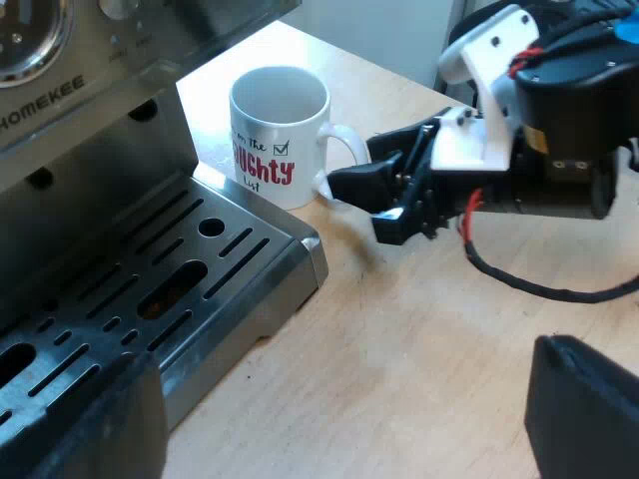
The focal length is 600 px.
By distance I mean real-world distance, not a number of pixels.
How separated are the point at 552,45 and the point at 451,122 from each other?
8.5 cm

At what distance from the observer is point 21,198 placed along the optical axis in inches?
13.80

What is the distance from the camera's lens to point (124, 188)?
0.423 m

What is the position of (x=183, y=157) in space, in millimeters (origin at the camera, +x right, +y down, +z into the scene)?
(-110, -75, 463)

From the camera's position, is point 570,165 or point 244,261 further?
point 244,261

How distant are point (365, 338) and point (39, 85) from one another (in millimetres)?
298

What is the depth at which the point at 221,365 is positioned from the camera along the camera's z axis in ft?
1.287

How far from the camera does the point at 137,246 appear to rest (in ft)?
1.374

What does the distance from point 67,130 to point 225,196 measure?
0.235 m

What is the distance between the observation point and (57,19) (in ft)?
0.657

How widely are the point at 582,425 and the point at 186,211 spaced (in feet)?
1.248

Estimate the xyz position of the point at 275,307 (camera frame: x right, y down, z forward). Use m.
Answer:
(-0.036, 0.037, 0.418)

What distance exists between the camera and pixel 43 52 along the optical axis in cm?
20.2

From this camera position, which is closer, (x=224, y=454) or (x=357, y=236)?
(x=224, y=454)

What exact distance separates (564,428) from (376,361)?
0.335 m

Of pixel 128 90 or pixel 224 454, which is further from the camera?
pixel 224 454

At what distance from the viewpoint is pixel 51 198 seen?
0.371 m

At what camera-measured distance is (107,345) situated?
0.367 metres

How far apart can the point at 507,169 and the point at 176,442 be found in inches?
10.52

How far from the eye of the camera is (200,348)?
374 mm

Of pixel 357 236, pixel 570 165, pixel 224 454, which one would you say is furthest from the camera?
pixel 357 236

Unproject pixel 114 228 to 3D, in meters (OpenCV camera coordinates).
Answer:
(-0.150, -0.019, 0.427)

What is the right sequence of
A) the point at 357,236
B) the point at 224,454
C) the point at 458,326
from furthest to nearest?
the point at 357,236 > the point at 458,326 > the point at 224,454
